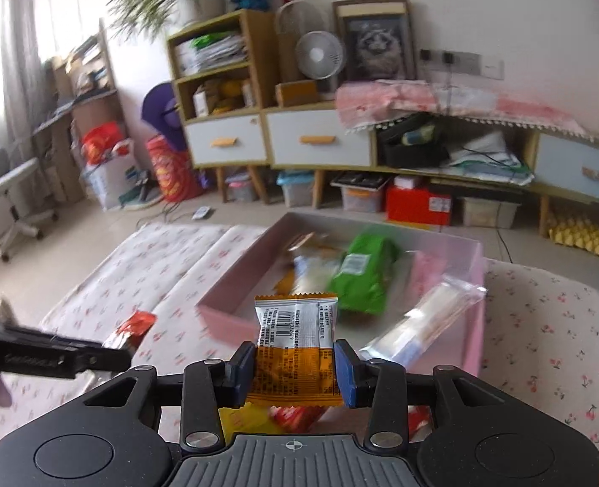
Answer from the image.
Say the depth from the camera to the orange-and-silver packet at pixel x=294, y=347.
133 mm

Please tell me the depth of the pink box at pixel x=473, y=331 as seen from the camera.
239 mm

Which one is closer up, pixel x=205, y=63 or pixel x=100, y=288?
Pixel x=100, y=288

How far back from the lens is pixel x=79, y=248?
1337 mm

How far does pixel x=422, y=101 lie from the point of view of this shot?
838 mm

